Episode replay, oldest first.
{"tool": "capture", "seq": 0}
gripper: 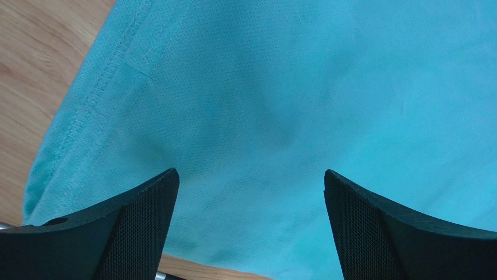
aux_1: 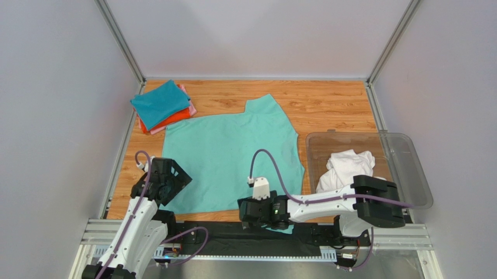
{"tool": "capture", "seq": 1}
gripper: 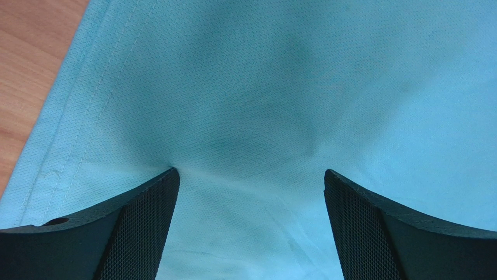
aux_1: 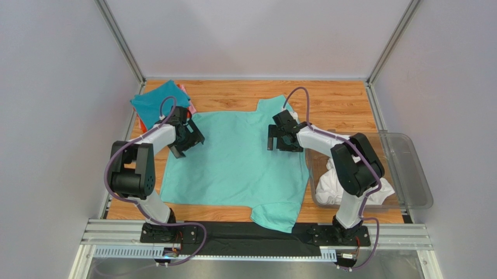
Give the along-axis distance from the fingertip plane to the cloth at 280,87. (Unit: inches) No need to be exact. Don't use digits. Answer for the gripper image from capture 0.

two inches

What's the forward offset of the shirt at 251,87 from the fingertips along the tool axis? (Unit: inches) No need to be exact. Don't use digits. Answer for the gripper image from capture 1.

one inch

